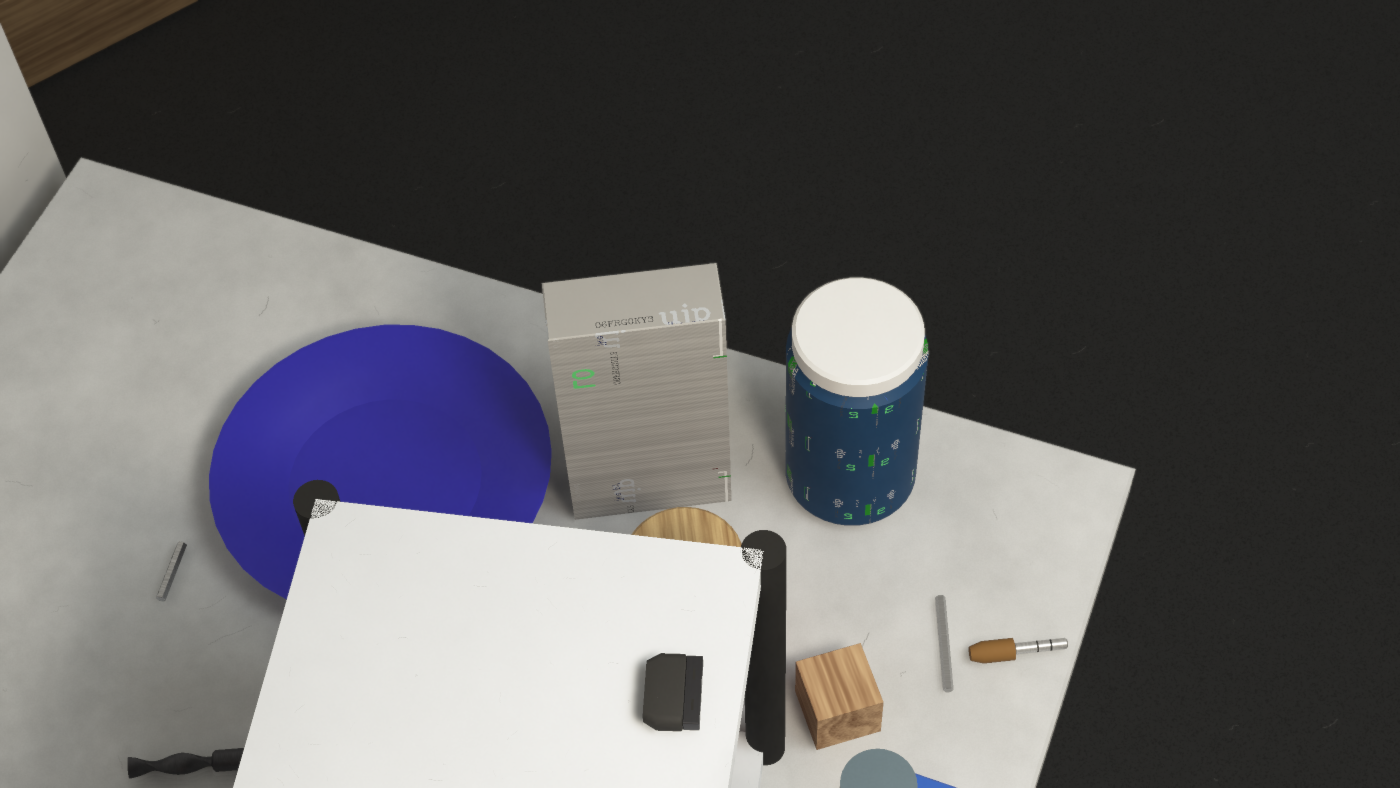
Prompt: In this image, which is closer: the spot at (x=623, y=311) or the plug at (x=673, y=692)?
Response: Should be the plug at (x=673, y=692).

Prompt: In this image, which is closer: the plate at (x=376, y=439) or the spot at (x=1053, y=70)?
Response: Should be the plate at (x=376, y=439).

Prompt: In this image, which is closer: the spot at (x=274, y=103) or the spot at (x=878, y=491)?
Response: Should be the spot at (x=878, y=491).

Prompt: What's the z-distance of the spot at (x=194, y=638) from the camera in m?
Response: 1.22 meters from the camera.

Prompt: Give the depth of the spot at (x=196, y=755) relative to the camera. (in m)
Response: It's 1.17 meters away.

